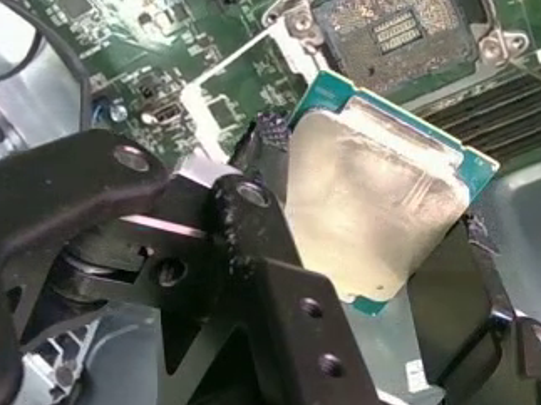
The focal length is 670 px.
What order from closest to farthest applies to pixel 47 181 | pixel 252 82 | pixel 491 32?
pixel 47 181 < pixel 491 32 < pixel 252 82

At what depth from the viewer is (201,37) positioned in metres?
0.304

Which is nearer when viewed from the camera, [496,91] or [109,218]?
[109,218]

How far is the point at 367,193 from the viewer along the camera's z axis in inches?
5.62

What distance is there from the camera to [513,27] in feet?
0.947

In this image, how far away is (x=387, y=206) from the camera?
0.471ft

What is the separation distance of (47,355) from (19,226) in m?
0.263

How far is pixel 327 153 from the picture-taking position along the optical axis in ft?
0.460

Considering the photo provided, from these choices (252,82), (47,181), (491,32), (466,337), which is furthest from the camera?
(252,82)

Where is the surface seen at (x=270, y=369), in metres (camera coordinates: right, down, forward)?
(0.000, 0.019, 0.077)

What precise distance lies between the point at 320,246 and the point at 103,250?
5.5cm

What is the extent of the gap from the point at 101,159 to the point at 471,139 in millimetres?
249

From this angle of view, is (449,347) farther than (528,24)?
No

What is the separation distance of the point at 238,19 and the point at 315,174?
17.5 cm

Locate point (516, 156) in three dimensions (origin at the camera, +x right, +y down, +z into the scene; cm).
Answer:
(12.1, -2.3, 32.1)

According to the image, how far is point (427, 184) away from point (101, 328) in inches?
11.83

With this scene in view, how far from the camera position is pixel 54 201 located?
0.089 meters

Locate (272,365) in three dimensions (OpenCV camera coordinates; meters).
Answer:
(0.000, 0.019, 0.076)

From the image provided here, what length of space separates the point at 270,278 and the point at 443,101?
0.790 ft

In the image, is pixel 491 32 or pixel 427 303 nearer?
pixel 427 303

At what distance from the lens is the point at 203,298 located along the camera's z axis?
11.2cm

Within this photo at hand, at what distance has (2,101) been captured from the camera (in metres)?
0.344

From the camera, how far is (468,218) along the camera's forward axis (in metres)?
0.146
